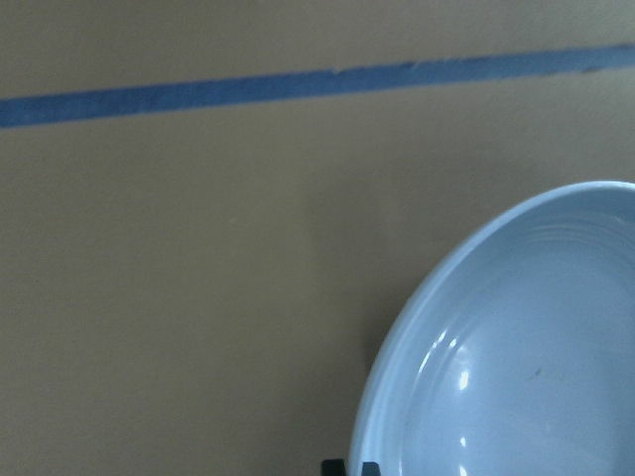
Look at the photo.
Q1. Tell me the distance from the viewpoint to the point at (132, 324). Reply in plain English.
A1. 17.3 cm or so.

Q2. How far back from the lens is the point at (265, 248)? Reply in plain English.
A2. I'd estimate 18.0 cm.

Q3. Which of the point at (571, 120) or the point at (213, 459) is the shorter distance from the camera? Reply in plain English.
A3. It's the point at (213, 459).

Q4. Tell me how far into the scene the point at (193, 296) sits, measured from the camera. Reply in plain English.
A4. That's 17.6 cm.

